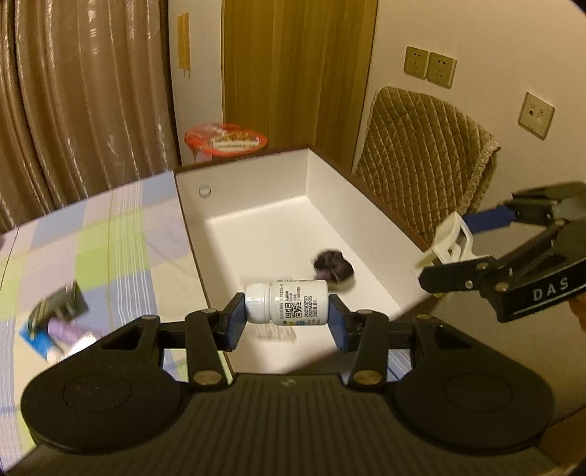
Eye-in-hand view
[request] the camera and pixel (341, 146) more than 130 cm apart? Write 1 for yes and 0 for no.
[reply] 0
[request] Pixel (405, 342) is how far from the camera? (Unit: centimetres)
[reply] 8.8 cm.
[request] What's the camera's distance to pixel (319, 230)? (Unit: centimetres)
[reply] Close to 47.5 cm.
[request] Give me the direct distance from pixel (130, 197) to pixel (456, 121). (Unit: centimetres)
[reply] 79.8 cm
